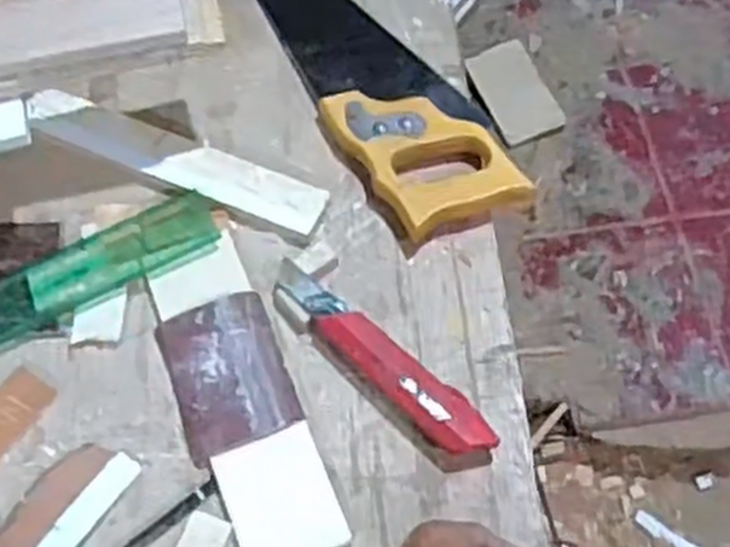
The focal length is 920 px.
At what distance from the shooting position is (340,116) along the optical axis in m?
0.68

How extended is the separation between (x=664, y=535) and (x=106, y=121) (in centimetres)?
92.9

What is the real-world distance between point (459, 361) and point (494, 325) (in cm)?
3.6

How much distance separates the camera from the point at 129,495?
0.56m

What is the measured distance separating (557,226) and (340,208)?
2.523ft

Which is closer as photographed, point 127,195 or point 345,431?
point 345,431

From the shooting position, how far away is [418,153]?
0.66 metres

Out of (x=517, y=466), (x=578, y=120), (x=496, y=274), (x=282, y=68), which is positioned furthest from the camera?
(x=578, y=120)

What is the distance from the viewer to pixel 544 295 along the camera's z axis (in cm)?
130.0

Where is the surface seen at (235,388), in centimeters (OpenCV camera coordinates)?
(-8.1, 7.2, 58.2)

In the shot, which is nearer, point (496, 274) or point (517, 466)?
point (517, 466)

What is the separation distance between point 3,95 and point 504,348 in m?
0.37

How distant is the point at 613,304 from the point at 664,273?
0.09 meters

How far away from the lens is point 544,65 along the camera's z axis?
5.004 feet

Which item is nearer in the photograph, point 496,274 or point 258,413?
point 258,413

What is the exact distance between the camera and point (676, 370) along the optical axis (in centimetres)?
122.3

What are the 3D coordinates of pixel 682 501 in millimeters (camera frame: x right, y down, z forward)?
(437, 314, 1242)

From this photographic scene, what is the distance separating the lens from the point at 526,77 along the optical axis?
58.88 inches

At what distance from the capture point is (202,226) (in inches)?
25.64

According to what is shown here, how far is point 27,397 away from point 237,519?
6.28 inches

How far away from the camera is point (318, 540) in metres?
0.54

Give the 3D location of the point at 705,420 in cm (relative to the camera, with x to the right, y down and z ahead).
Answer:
(45.3, 19.6, 119.9)

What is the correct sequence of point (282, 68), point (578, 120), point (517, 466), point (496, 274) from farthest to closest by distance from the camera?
point (578, 120) > point (282, 68) > point (496, 274) > point (517, 466)
